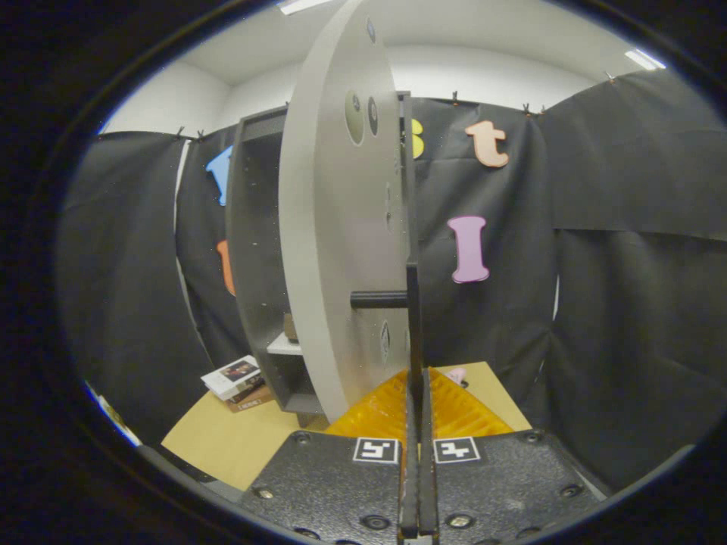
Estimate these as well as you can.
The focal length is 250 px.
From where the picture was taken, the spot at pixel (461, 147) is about 739 mm away.
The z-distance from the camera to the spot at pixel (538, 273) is 771 mm.
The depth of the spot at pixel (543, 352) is 787 mm.
